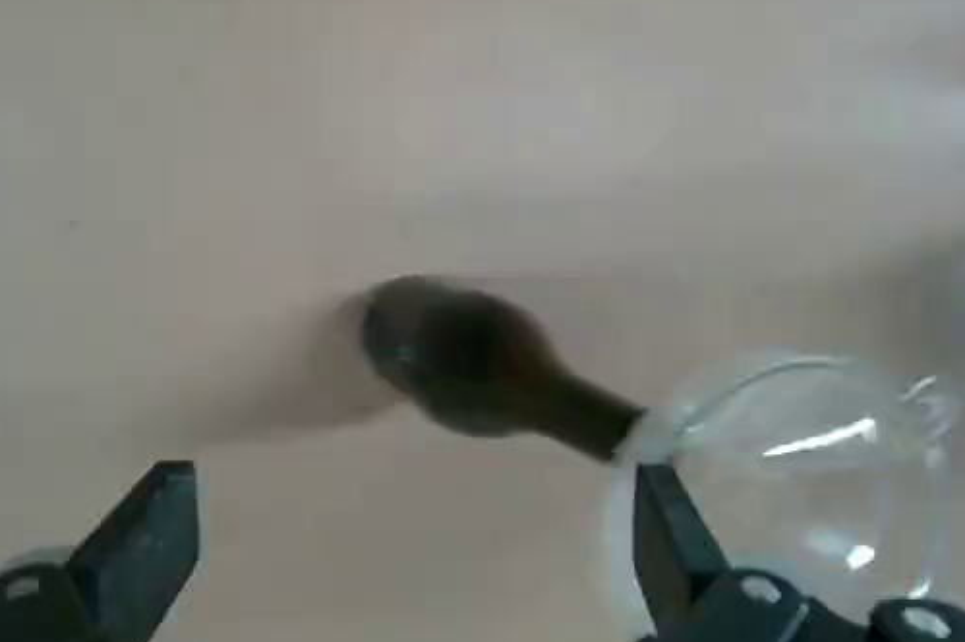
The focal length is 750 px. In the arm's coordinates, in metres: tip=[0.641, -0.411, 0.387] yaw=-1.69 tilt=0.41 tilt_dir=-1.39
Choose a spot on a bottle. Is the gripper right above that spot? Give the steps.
Bottle: at (461, 354)
Spot straight below the gripper: (243, 299)
Gap right in the picture ≈ 0.102 m
Gap up in the picture ≈ -0.020 m
Picture right, in the arm's axes = (cos(yaw), sin(yaw)) = (cos(-1.69), sin(-1.69)) = (-0.119, -0.993)
Picture up, in the arm's axes = (-sin(yaw), cos(yaw)) = (0.993, -0.119)
Move = gap right × picture right + gap up × picture up = 0.102 × (-0.119, -0.993) + (-0.020) × (0.993, -0.119) = (-0.032, -0.099) m
Goal = tip + move = (0.641, -0.411) + (-0.032, -0.099) = (0.609, -0.510) m
Distance to move = √((-0.032)² + (-0.099)²) = 0.104 m
Lined up (within 0.02 m)? 0.104 ≥ 0.02, so no
